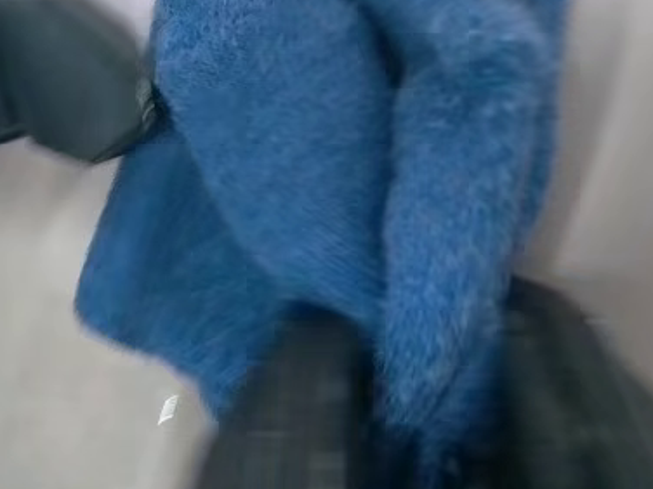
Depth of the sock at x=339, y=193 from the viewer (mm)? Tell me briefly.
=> I'd say 80 millimeters.
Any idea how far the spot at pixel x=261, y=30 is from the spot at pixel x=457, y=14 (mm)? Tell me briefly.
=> 24 millimeters
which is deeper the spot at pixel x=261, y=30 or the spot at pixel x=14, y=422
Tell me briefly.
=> My answer is the spot at pixel x=14, y=422.
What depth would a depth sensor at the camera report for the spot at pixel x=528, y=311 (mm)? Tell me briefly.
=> 73 millimeters from the camera.
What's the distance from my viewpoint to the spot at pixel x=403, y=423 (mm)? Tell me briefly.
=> Around 71 millimeters.
